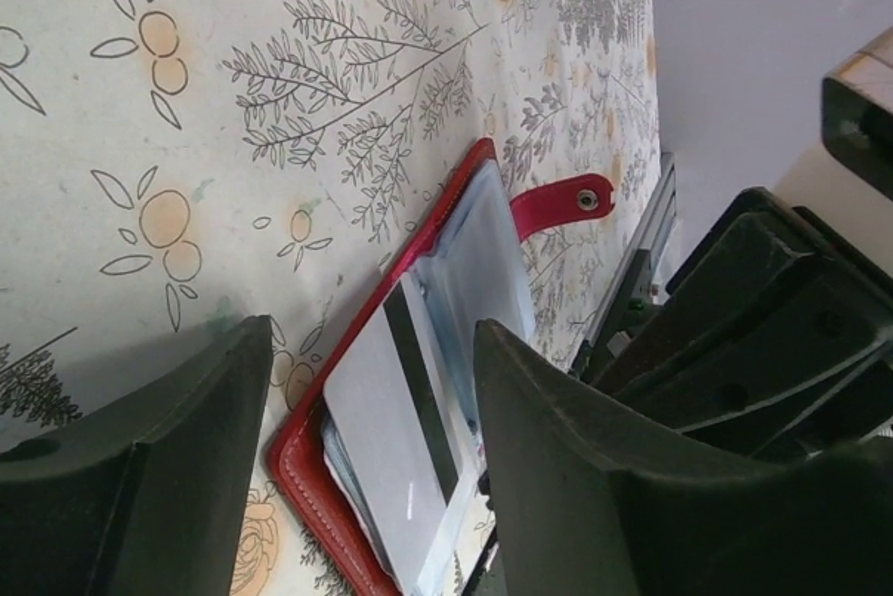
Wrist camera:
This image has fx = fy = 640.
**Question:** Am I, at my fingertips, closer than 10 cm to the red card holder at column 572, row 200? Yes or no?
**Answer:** no

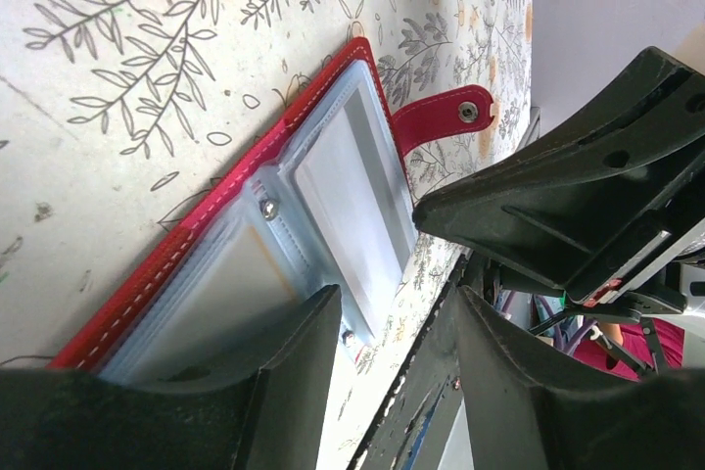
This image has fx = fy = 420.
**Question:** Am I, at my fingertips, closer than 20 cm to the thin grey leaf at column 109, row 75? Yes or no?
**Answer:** yes

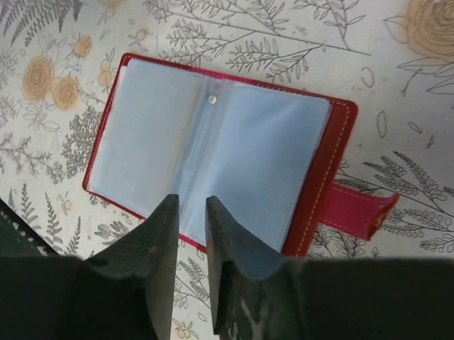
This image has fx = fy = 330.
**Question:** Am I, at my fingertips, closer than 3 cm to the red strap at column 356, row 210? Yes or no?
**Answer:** no

